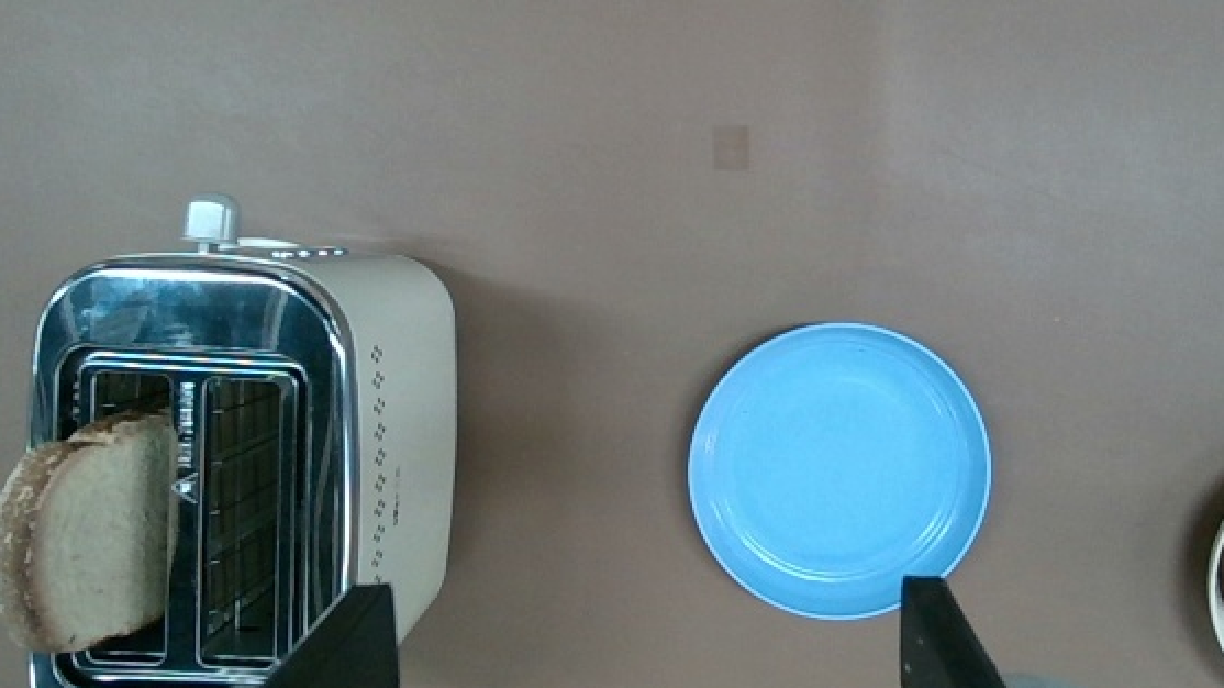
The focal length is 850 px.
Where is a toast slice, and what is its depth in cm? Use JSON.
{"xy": [86, 533], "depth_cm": 37.7}
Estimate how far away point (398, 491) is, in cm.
46.1
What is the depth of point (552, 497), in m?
0.58
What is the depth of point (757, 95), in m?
0.57
